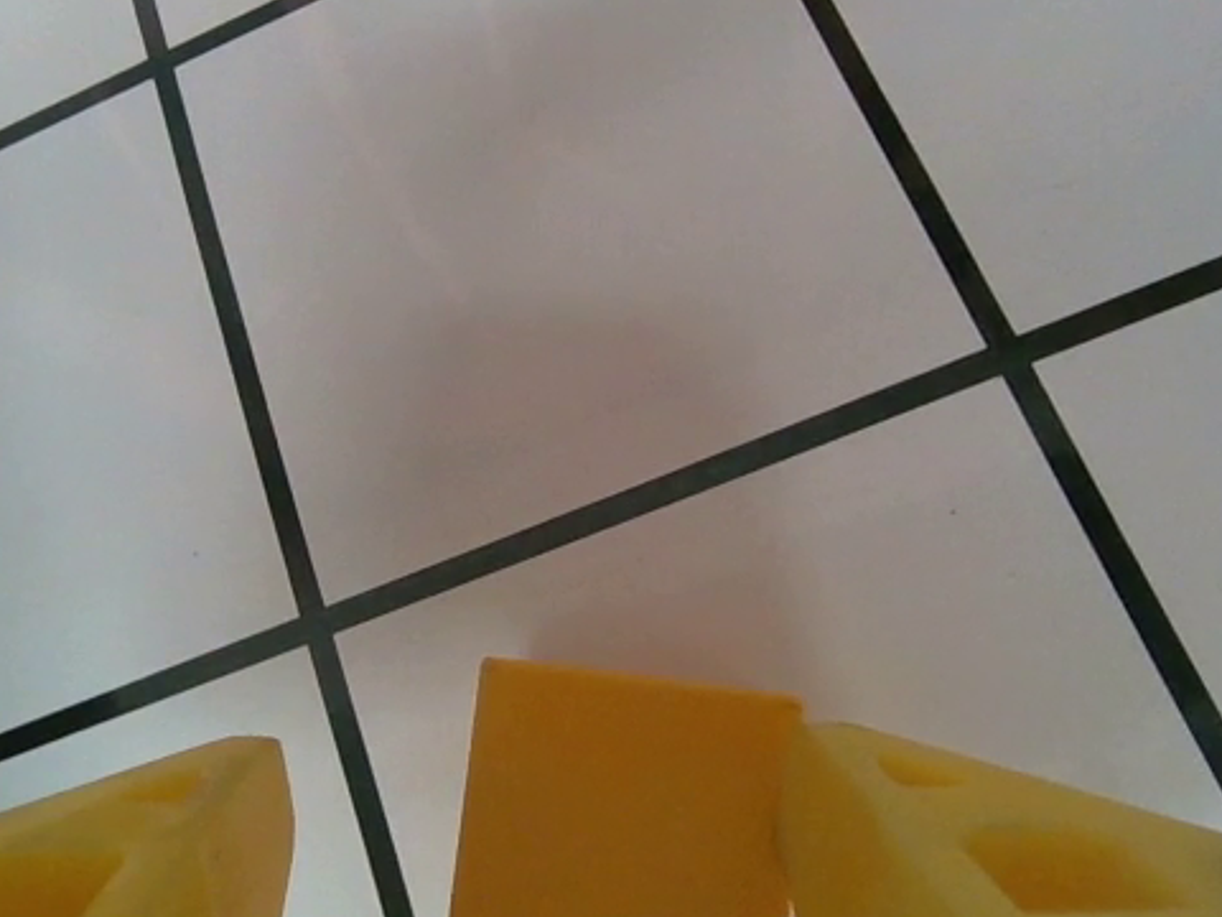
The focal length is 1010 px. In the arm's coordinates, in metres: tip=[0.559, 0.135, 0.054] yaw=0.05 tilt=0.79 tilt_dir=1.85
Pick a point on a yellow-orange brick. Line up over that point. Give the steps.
Yellow-orange brick: pixel (614, 864)
Where the gripper would land: (554, 782)
Error right in the image: about 0.006 m
Error up in the image: about -0.008 m
Image right, in the arm's axes = (cos(yaw), sin(yaw)) = (cos(0.05), sin(0.05)) = (0.999, 0.050)
Image up, in the arm's axes = (-sin(yaw), cos(yaw)) = (-0.050, 0.999)
Move = error right * image right + error up * image up = 0.006 * (0.999, 0.050) + (-0.008) * (-0.050, 0.999) = (0.006, -0.008) m
Target = tip + move = (0.559, 0.135) + (0.006, -0.008) = (0.565, 0.127) m
Distance to move = sqrt(0.006^2 + (-0.008)^2) = 0.010 m
Lined up already (within 0.02 m)? 0.010 < 0.02, so yes
